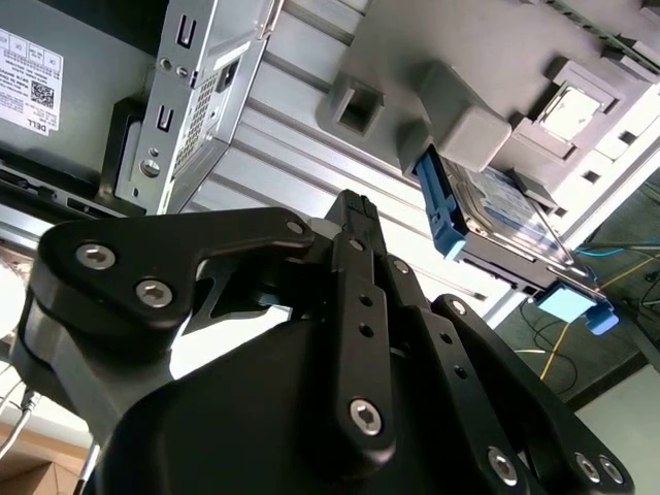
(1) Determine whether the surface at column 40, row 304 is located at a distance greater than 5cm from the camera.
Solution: yes
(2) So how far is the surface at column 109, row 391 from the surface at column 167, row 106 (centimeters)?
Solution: That's roughly 14.1cm.
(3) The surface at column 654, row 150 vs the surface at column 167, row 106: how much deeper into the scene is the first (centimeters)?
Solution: The gap is 17.1cm.
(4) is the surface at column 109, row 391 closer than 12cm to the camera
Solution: yes
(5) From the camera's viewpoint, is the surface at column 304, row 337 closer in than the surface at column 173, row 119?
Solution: yes
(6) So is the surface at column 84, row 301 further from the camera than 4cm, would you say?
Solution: yes
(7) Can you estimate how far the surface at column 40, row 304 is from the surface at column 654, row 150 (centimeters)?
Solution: About 43.9cm apart.
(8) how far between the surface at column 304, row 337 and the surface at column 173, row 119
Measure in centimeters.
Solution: About 13.4cm, straight-line.
